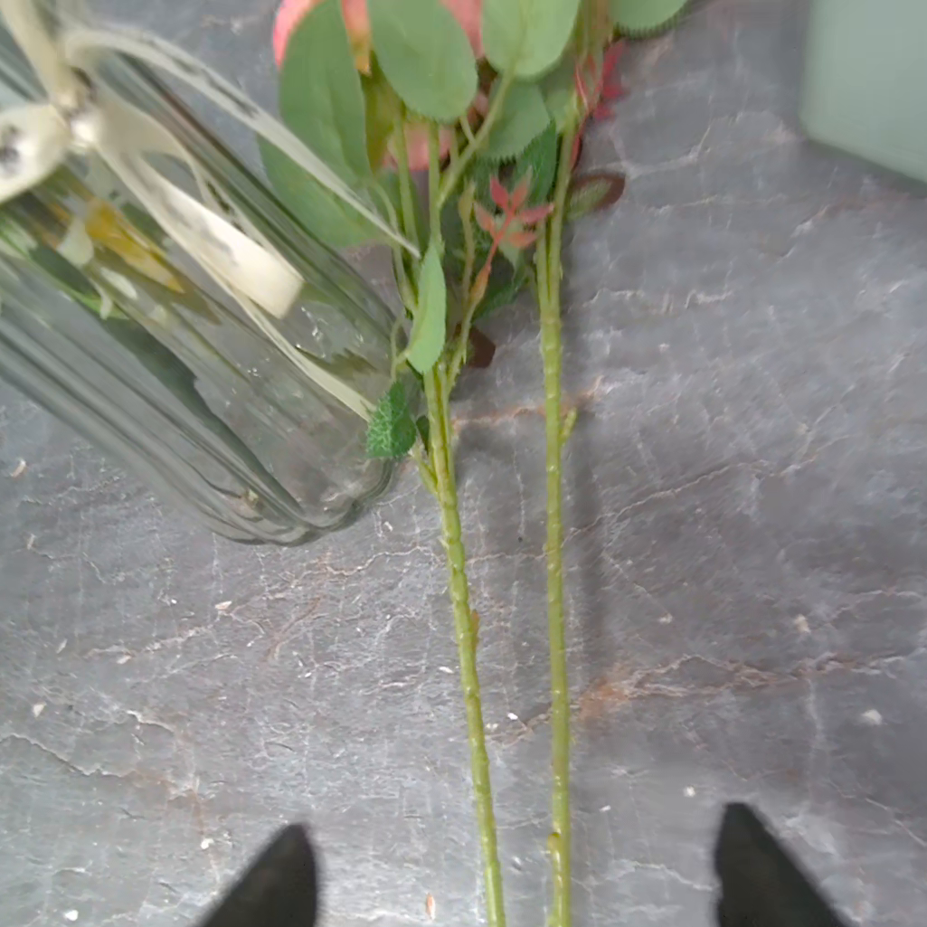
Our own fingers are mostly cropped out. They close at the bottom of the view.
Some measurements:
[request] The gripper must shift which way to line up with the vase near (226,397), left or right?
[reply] Left.
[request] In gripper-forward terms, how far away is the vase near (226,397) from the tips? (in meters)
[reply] Roughly 0.106 meters.
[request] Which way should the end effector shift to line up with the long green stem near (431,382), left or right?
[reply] Left.
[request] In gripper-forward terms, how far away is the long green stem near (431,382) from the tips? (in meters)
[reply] Roughly 0.138 meters.
